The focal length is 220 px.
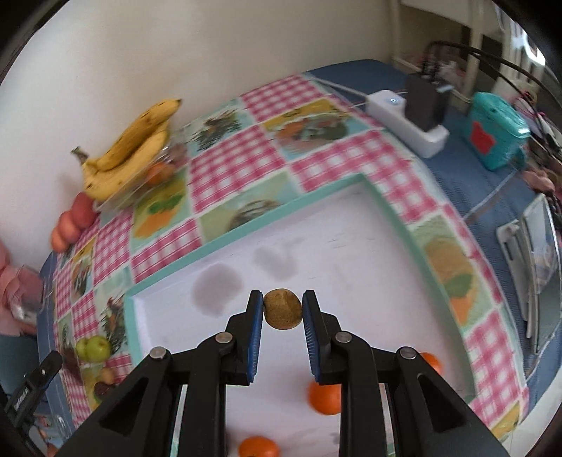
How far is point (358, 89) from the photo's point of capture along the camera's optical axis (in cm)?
27.3

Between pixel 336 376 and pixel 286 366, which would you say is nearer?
pixel 336 376

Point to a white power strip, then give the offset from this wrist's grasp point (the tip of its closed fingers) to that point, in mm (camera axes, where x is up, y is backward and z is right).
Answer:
(404,126), offset (172, -68, 145)

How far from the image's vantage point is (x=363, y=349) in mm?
69

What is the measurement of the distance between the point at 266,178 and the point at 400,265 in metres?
0.161

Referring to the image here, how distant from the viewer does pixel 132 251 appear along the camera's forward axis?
25.0 centimetres

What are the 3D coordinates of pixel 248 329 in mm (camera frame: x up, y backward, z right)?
(-37, -86, -13)

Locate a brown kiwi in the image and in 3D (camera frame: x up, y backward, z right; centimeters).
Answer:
[283, 309], at (-3.8, -11.6, 0.2)

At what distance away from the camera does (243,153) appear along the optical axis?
0.845 ft

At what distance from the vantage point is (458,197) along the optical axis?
0.551 feet

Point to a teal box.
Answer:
[495,130]

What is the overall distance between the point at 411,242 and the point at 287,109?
0.863ft

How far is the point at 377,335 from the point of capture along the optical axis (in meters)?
0.148

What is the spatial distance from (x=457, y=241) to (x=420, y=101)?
0.149 metres

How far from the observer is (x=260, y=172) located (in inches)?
9.17

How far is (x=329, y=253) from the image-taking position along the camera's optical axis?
185 millimetres

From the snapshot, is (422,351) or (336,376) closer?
(336,376)

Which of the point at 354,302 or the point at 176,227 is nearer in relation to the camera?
the point at 354,302

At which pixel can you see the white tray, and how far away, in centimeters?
(351,246), 18.2 centimeters

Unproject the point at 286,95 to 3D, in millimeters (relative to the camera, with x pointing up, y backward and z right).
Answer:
(245, -301, 11)

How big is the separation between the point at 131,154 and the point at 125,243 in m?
0.139
